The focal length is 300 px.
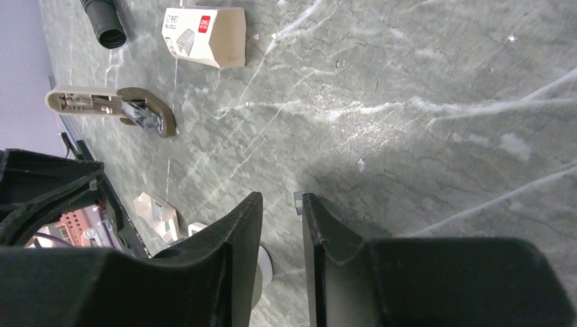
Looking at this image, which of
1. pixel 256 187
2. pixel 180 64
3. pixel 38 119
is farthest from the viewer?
pixel 38 119

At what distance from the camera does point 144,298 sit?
4.0cm

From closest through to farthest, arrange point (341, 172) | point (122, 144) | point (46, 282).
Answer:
point (46, 282) < point (341, 172) < point (122, 144)

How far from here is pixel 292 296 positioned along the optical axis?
0.190 metres

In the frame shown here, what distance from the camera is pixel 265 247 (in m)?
0.198

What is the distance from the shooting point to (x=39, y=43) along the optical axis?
0.578 meters

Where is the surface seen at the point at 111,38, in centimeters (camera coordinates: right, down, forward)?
(-16.2, -11.0, 25.9)

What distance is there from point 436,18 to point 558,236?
7.4cm

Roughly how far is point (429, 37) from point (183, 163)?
0.218 metres

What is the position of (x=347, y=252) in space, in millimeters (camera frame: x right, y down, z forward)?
(7, 12, 39)

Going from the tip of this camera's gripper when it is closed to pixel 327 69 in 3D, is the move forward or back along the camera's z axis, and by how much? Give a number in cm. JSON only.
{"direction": "back", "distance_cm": 2.4}

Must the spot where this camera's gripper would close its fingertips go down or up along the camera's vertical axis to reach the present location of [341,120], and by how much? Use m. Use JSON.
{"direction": "up", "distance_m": 0.036}

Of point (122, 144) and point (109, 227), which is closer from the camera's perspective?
point (122, 144)

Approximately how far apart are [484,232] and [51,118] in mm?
877

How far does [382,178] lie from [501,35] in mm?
61

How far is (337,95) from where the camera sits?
0.125m

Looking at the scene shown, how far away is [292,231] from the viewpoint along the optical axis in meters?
0.172

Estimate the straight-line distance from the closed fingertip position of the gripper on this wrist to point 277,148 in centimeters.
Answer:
2.9

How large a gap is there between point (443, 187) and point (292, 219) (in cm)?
8.7

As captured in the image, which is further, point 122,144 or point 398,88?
point 122,144

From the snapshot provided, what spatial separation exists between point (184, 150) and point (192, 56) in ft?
0.338

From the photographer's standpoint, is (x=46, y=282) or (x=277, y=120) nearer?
(x=46, y=282)

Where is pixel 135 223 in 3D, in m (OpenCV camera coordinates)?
(-0.236, 0.092, 0.439)

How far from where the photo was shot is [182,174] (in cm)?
26.4

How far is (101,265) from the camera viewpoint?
0.032 m

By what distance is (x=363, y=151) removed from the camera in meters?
0.124

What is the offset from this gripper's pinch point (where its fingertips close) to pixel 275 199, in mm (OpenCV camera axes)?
(-5, 4, 26)
